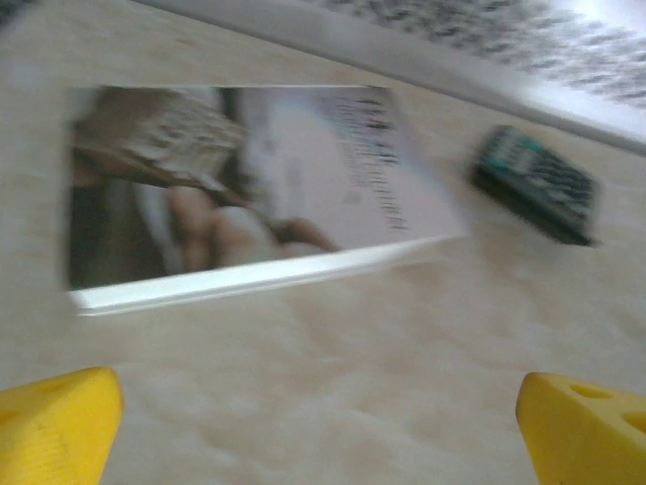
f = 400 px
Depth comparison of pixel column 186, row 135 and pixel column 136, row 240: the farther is pixel column 186, row 135.
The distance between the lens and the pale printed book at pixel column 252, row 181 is 11.1 inches.
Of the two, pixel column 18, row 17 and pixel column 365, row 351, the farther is pixel column 18, row 17.
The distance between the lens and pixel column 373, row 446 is 9.7 inches.
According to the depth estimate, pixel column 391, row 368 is 10.9 inches from the camera.
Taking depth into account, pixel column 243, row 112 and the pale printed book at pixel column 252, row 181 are 2.8 inches apart.
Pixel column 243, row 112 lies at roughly 12.5 inches from the camera.
